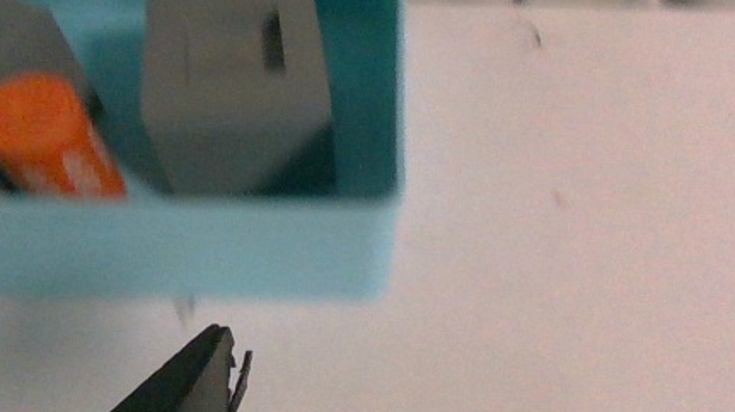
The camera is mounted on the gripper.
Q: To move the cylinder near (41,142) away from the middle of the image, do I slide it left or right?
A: left
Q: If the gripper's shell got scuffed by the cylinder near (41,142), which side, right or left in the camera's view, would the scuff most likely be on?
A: left
